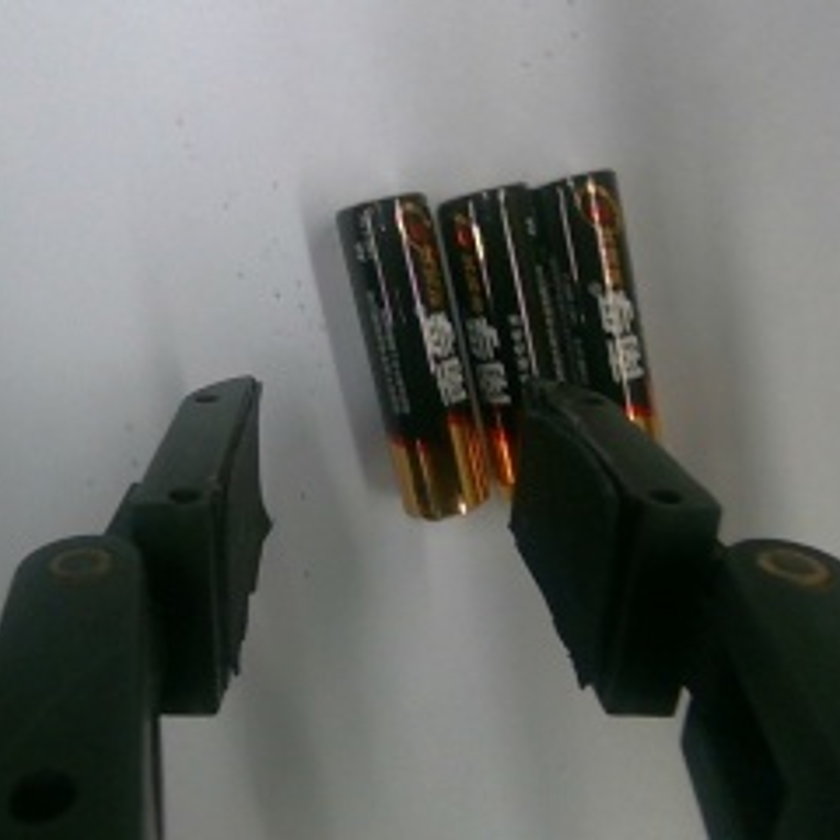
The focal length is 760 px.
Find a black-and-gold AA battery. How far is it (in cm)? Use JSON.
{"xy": [386, 236], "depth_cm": 11.6}
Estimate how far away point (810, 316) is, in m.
0.135
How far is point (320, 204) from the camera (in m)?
0.121
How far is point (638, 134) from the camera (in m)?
0.126
